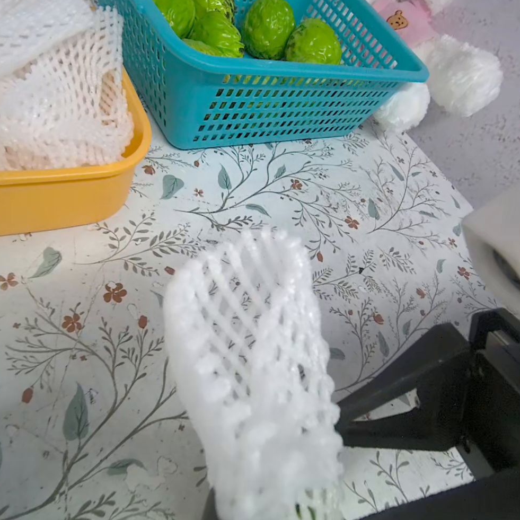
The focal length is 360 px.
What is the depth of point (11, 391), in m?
0.205
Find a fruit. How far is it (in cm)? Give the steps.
Location: (270, 22)
Opposite edges: (246, 16), (289, 36)
Span in pixels = √((289 − 246)² + (36 − 16)²) = 47 px
Real span ≈ 5.9 cm
Depth = focal length × real span ÷ span in pixels = 360 × 5.9 ÷ 47 = 45.2 cm
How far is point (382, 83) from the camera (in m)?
0.388
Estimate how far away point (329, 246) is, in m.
0.367
